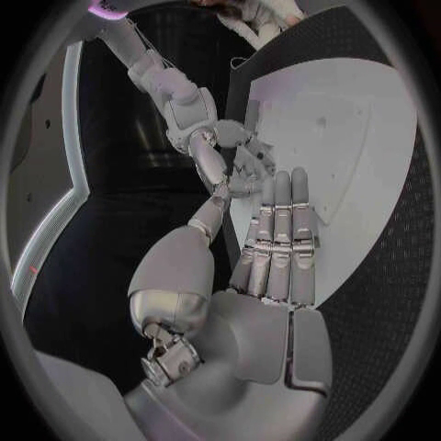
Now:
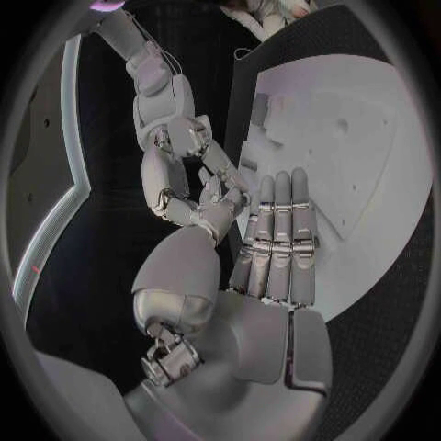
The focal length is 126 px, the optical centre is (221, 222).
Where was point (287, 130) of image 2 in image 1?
[276, 132]
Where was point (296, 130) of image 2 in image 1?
[283, 132]
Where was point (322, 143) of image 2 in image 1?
[306, 141]
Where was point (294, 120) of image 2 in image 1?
[282, 123]
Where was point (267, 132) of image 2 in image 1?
[259, 136]
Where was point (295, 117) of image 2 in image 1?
[283, 120]
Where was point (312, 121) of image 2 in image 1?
[298, 122]
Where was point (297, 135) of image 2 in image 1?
[284, 136]
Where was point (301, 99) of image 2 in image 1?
[288, 103]
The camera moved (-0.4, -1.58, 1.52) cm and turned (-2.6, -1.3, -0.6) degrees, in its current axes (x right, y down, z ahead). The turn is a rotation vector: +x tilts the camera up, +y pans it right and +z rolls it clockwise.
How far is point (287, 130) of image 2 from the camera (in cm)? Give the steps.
Same point in image 1: (276, 132)
Lens distortion: too large to triangulate
Estimated depth ≈ 17.3 cm
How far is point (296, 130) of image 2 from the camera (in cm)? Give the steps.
Same point in image 1: (283, 132)
Lens distortion: too large to triangulate
Estimated depth ≈ 15.3 cm
